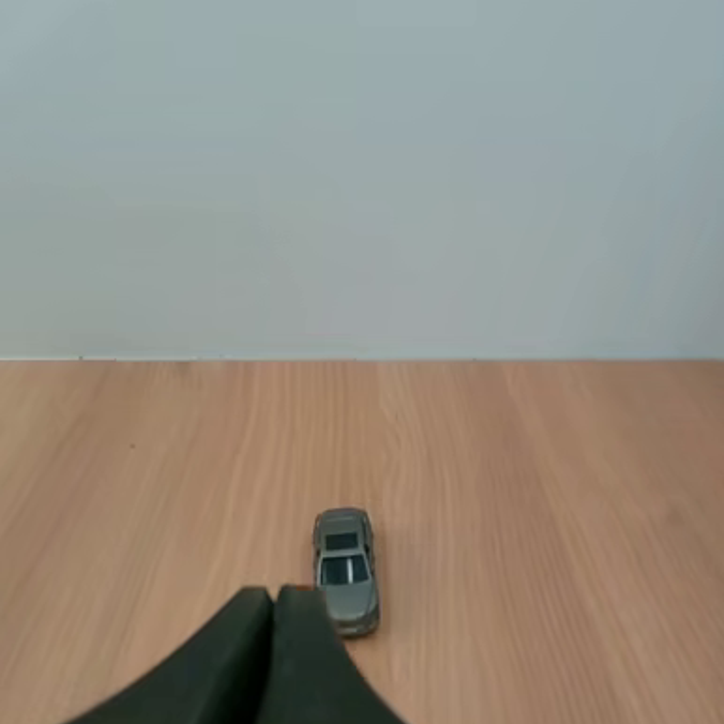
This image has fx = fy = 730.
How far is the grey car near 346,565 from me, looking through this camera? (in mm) Approximately 300 mm.
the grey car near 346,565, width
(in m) Approximately 0.025 m.
